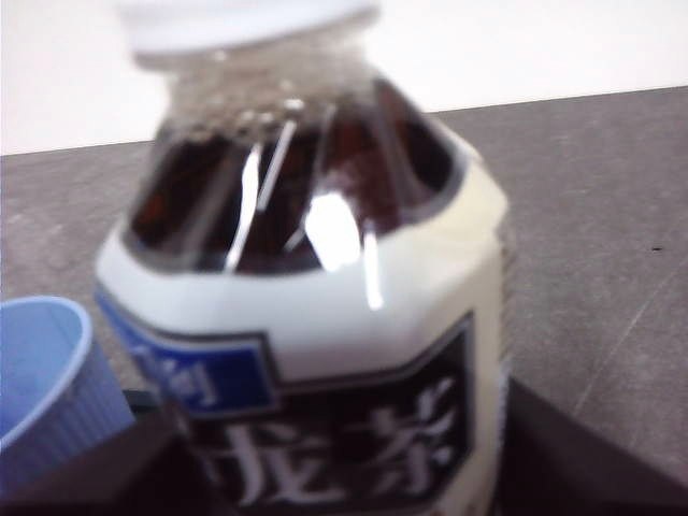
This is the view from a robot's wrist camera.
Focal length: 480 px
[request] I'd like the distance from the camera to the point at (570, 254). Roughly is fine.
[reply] Maybe 32 cm.
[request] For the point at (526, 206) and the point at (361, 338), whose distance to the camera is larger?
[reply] The more distant is the point at (526, 206).
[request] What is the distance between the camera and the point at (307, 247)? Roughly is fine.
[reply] It's roughly 6 cm from the lens.
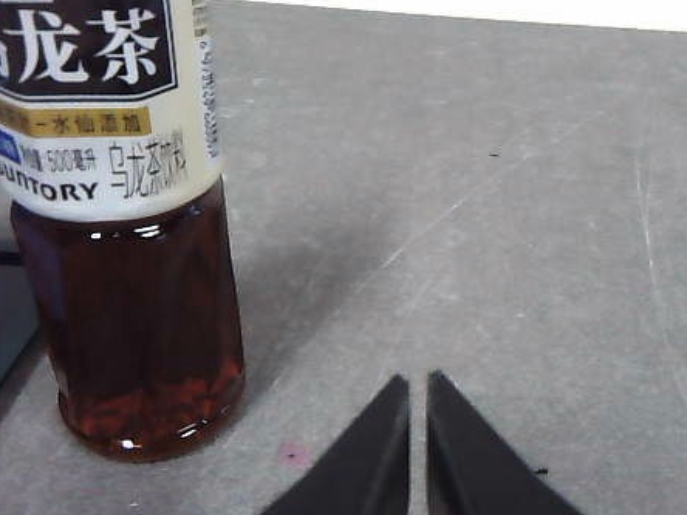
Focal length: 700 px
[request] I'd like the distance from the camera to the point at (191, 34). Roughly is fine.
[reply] Maybe 18 cm.
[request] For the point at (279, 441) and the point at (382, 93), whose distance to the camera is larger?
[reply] The more distant is the point at (382, 93).
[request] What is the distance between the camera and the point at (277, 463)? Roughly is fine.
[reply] It's roughly 25 cm from the lens.
